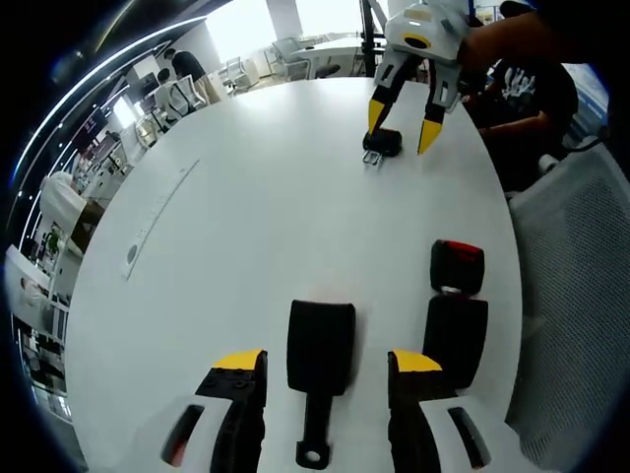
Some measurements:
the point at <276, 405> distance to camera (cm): 15
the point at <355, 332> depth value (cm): 17
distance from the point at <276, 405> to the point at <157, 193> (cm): 47
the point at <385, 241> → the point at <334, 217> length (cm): 6
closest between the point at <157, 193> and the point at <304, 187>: point at <304, 187>
